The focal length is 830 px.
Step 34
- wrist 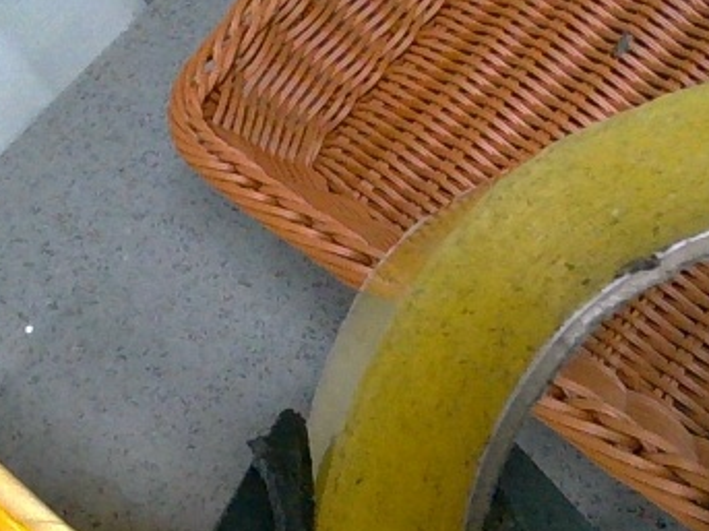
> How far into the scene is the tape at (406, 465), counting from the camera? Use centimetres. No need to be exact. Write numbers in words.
eight centimetres
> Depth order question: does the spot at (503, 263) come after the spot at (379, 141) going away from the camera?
no
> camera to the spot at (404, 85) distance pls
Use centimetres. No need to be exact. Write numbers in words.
thirty-four centimetres
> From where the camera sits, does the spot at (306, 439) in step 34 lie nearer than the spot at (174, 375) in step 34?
yes
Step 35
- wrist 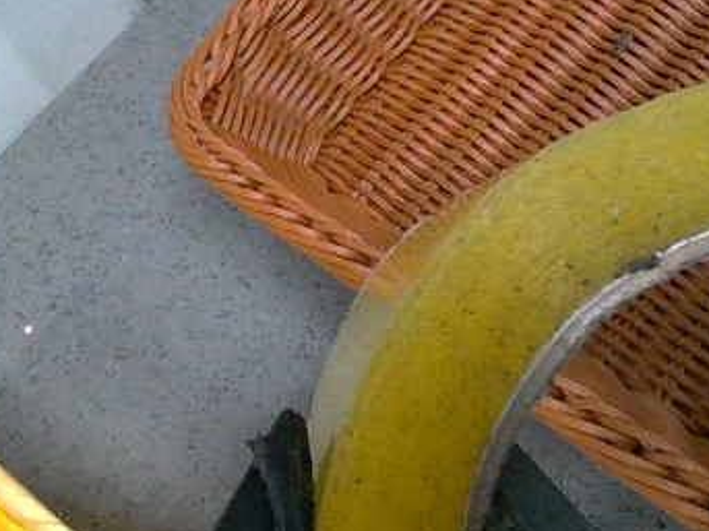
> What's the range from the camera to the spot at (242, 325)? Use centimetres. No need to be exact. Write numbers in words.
thirty-two centimetres
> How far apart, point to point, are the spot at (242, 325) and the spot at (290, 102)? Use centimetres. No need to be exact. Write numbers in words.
nine centimetres
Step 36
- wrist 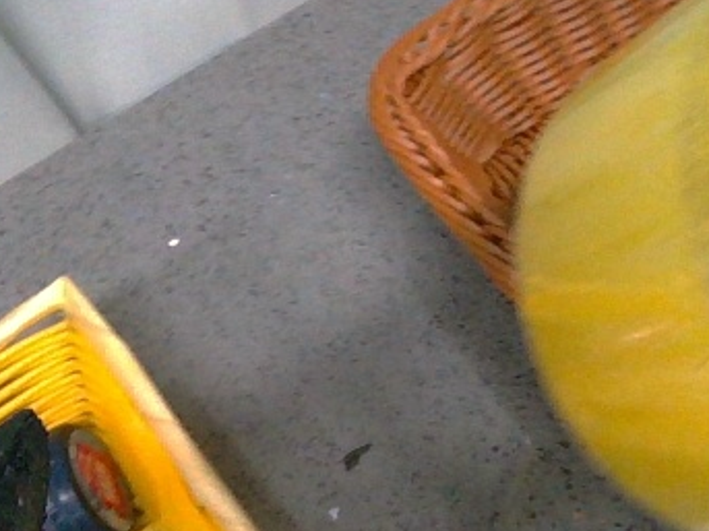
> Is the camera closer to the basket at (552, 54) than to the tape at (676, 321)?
no
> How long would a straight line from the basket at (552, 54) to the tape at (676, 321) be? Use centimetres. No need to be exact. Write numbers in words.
twenty-one centimetres
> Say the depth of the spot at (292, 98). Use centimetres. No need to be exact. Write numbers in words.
thirty-nine centimetres
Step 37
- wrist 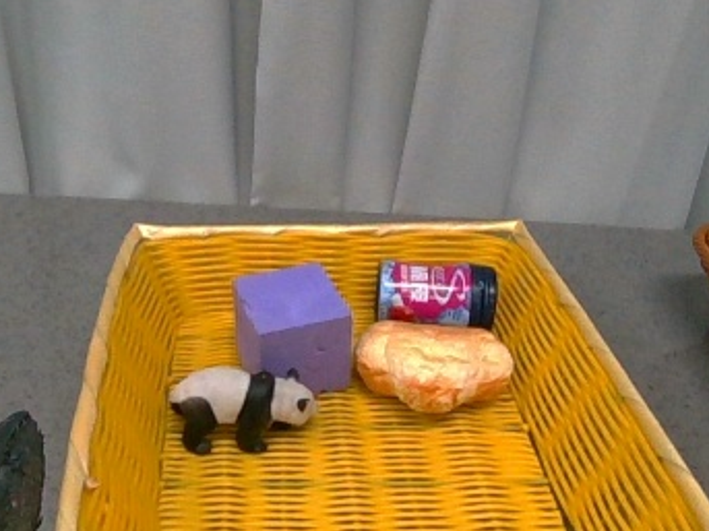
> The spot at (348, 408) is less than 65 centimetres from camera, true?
yes
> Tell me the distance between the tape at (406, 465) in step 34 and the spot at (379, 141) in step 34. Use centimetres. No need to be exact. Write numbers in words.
twenty-six centimetres
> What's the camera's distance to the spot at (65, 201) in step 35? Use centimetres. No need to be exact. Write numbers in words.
thirty-seven centimetres
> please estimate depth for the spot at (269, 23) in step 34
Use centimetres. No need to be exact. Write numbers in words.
thirty-one centimetres
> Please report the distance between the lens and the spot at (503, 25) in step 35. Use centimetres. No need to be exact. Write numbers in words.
thirty-four centimetres
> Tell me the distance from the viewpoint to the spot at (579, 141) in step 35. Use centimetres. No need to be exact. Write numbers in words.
eight centimetres
